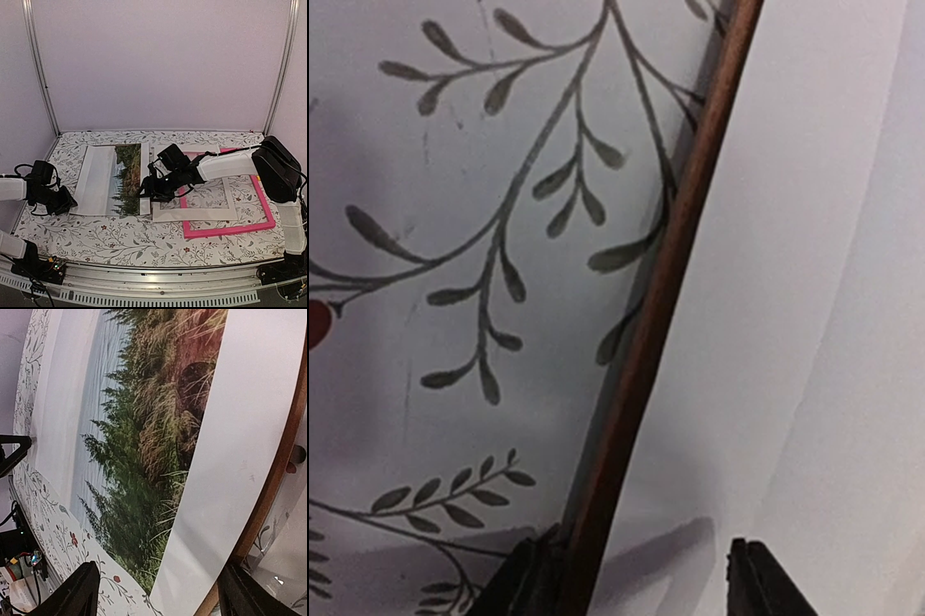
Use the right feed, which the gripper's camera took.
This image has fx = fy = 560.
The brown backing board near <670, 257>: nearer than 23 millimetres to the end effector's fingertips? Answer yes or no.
no
